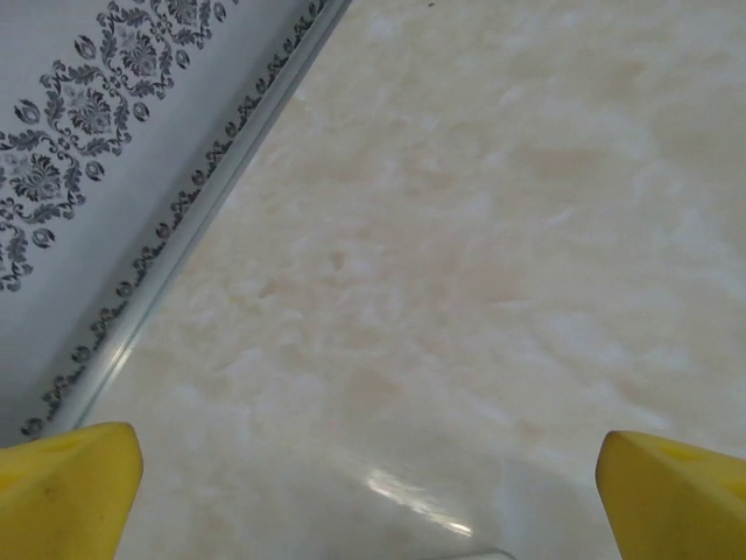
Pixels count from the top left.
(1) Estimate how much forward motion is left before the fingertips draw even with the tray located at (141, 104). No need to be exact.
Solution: ~30 centimeters.
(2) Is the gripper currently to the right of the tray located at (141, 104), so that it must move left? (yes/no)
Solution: Yes.
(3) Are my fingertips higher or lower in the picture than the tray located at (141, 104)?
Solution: Lower.
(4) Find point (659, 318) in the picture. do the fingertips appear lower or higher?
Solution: Lower.
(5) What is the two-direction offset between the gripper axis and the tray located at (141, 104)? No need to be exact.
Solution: 17 centimeters left, 4 centimeters up.
